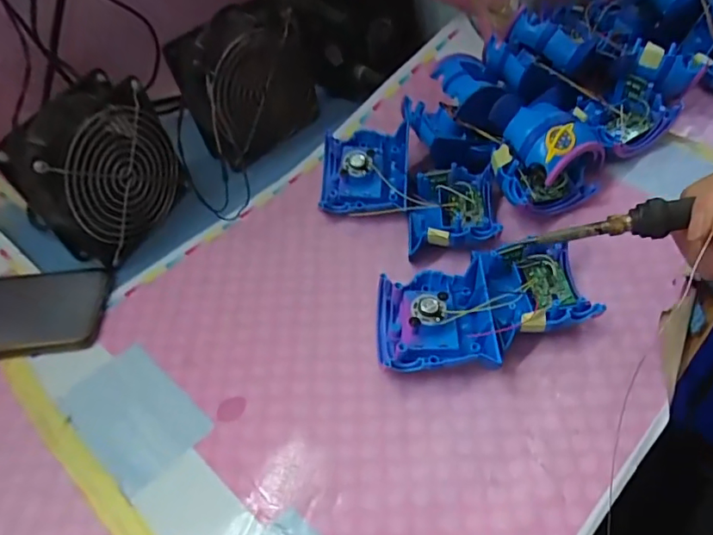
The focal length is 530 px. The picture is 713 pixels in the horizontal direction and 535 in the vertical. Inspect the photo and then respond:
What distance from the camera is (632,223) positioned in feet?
0.947

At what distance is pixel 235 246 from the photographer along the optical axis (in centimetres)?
49.3

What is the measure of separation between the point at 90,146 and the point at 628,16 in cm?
52.5

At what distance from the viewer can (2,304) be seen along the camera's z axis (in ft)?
1.565

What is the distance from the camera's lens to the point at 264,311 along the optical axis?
446 millimetres

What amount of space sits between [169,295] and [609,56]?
18.31 inches

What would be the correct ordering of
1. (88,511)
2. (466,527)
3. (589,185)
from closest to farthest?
(466,527)
(88,511)
(589,185)

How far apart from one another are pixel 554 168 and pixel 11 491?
1.491 feet

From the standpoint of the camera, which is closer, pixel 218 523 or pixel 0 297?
pixel 218 523

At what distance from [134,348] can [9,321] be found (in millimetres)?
106

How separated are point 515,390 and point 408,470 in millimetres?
96

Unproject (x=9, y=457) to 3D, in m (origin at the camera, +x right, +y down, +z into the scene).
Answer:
(-0.234, 0.132, 0.395)

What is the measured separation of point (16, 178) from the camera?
0.440 meters

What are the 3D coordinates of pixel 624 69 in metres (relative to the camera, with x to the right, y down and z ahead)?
(0.250, -0.183, 0.471)

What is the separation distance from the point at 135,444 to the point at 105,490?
3.3 cm

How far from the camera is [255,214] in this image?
523 mm

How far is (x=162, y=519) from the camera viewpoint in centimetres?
34.8

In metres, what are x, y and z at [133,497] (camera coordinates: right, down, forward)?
(-0.143, 0.152, 0.361)

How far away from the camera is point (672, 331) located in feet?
1.212

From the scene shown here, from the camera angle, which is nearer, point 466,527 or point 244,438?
point 466,527

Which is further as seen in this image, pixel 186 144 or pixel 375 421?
pixel 186 144

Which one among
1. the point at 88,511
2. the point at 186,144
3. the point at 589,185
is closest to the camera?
the point at 88,511

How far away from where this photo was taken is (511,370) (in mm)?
379
